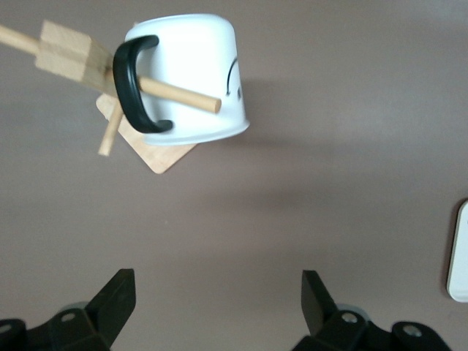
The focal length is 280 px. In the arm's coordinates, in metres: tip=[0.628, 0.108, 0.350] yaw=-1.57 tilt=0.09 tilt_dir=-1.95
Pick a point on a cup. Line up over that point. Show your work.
Cup: pixel (191, 76)
Going straight down, the gripper lands at: (214, 190)
Offset right in the picture: about -0.014 m
Offset up in the picture: about 0.124 m
Picture right, in the arm's axes = (cos(yaw), sin(yaw)) = (cos(-1.57), sin(-1.57)) = (0.001, -1.000)
Picture up, in the arm's axes = (-sin(yaw), cos(yaw)) = (1.000, 0.001)
Move = offset right * picture right + offset up * picture up = -0.014 * (0.001, -1.000) + 0.124 * (1.000, 0.001) = (0.124, 0.014) m
New position = tip + move = (0.628, 0.108) + (0.124, 0.014) = (0.752, 0.122) m
Distance to move = sqrt(0.124^2 + 0.014^2) = 0.125 m
Lined up before moving (within 0.02 m)? 0.125 >= 0.02, so no
